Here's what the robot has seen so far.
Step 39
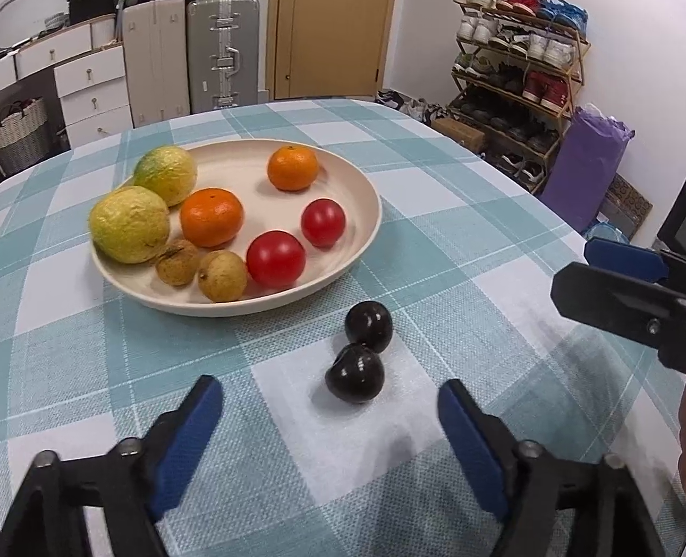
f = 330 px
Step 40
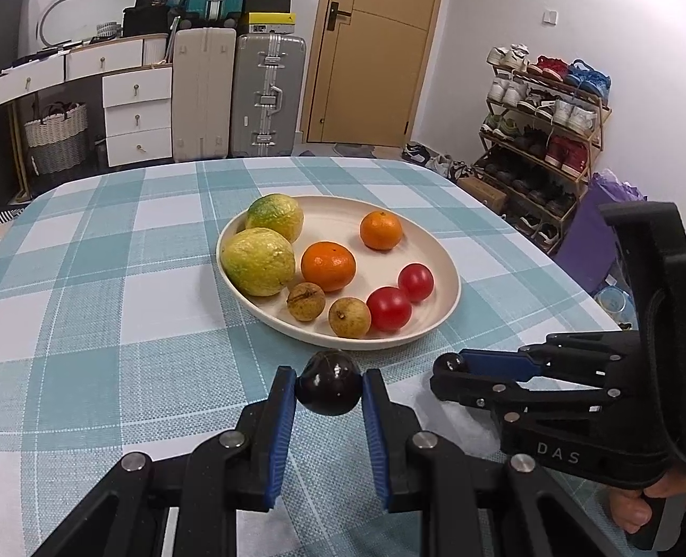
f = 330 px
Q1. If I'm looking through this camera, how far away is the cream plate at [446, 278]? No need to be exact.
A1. 333 mm

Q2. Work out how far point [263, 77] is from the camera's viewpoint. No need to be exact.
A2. 1597 mm

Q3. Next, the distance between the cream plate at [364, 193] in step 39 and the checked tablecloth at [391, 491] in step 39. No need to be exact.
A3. 233 mm

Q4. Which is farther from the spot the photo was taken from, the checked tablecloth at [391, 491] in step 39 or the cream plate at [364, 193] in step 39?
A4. The cream plate

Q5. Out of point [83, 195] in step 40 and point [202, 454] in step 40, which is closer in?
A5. Point [202, 454] in step 40

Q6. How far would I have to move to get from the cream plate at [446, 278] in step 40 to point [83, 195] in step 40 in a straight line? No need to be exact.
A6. 552 mm

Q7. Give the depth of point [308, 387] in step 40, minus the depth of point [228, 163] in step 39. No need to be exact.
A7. -206 mm

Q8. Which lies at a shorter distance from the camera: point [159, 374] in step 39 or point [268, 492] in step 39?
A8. Point [268, 492] in step 39

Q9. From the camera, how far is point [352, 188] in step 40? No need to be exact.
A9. 537 mm

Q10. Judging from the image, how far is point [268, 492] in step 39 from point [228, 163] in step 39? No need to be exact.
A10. 322 mm

